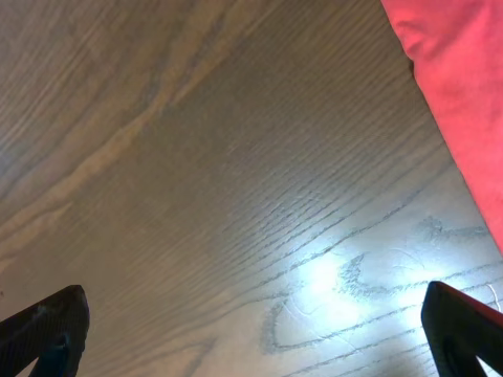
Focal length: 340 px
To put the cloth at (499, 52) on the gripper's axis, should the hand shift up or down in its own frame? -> up
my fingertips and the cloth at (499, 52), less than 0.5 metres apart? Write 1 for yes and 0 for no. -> 1
